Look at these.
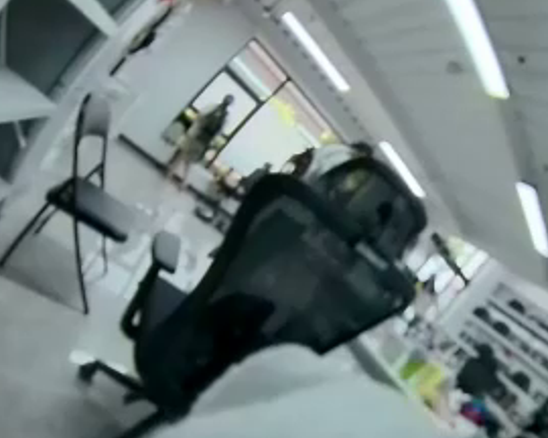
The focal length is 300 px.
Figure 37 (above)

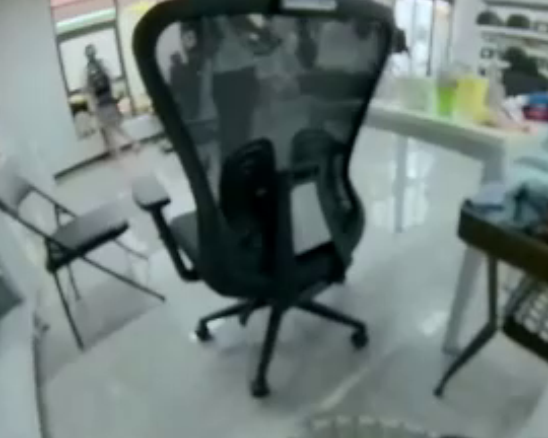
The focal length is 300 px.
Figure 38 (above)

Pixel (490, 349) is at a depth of 0.83 m.
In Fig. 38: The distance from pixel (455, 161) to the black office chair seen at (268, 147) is 2.65 m.
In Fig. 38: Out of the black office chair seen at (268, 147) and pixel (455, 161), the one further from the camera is pixel (455, 161).
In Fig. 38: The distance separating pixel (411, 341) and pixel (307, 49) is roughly 0.95 m.
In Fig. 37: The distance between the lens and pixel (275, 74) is 5.34 m.
